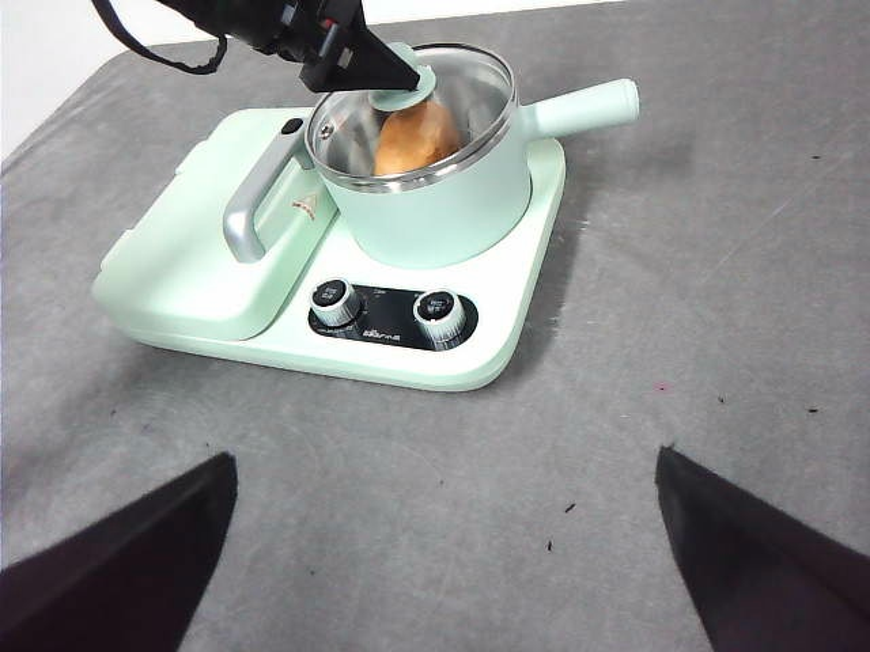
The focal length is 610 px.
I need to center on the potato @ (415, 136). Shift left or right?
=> left
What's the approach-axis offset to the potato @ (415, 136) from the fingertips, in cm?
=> approx. 35 centimeters
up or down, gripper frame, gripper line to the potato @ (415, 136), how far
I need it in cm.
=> 4 centimeters up
